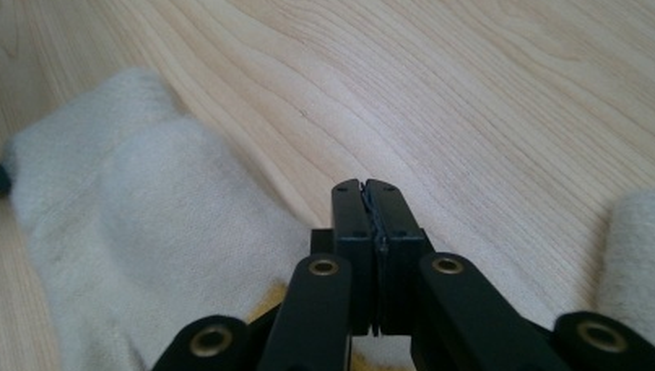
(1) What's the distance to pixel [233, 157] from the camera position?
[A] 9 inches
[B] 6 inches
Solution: B
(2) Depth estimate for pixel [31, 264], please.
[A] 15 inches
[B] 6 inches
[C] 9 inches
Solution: B
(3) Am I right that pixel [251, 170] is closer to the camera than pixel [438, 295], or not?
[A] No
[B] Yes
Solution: A
